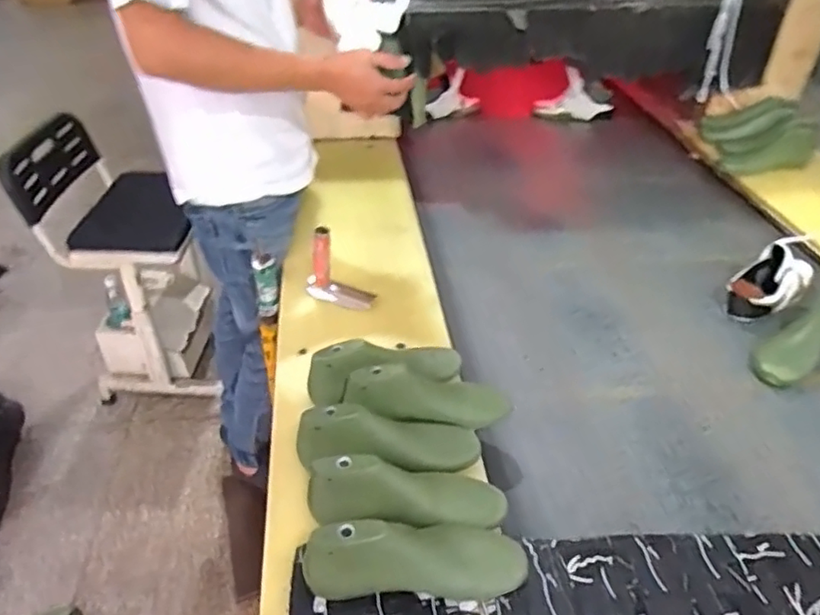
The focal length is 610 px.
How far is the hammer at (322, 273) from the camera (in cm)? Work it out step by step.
Edges: (314, 230), (369, 308)
Physical size parallel to the image plane ~ 16.3 cm
Apparent size = sqrt((369 - 314)**2 + (308 - 230)**2) = 95 px
Distance from the camera = focal length * physical size / apparent size = 610 * 16.3 / 95 = 104.7 cm
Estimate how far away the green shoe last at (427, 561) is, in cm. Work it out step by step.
Edges: (299, 559), (529, 562)
Physical size parallel to the image plane ~ 23.7 cm
Apparent size = sqrt((529 - 299)**2 + (562 - 559)**2) = 230 px
Distance from the camera = focal length * physical size / apparent size = 610 * 23.7 / 230 = 62.9 cm
